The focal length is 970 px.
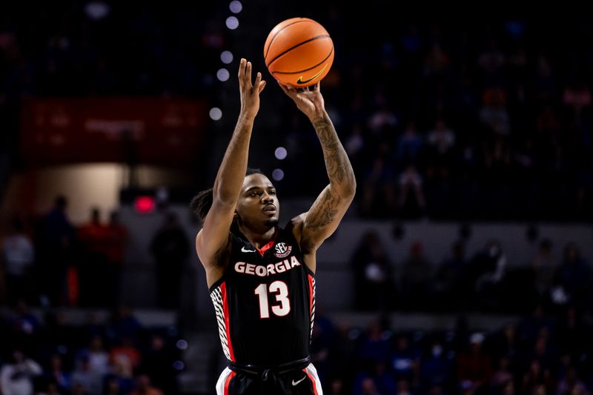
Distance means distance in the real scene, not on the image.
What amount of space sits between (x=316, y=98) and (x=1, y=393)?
8.66m

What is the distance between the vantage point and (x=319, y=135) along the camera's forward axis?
19.7ft

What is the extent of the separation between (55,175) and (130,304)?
422cm

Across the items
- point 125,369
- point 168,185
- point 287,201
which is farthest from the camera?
point 168,185

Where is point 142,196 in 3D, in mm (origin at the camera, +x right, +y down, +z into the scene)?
(-2698, -26, 17016)

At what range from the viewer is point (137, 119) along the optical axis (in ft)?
60.5

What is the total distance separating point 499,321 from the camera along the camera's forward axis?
51.0 ft

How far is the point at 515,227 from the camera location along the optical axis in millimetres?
16688

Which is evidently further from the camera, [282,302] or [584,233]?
[584,233]

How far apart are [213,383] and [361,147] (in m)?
4.92

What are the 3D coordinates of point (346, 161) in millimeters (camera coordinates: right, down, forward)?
(310, -221, 6012)

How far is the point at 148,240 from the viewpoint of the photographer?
661 inches

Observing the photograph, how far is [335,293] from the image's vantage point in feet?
53.8

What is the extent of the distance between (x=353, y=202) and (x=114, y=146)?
4.90m

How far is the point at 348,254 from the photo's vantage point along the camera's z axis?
16.6m

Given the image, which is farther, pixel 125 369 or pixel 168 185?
pixel 168 185

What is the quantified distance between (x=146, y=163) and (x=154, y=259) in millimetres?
2781

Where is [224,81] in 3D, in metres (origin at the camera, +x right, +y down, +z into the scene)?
(-1.34, -2.15, 18.02)

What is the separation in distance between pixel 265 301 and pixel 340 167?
0.95 meters

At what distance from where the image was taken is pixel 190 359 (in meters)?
15.1

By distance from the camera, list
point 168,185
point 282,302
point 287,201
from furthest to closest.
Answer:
point 168,185 → point 287,201 → point 282,302

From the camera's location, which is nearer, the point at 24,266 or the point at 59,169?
the point at 24,266

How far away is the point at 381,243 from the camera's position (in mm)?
16562
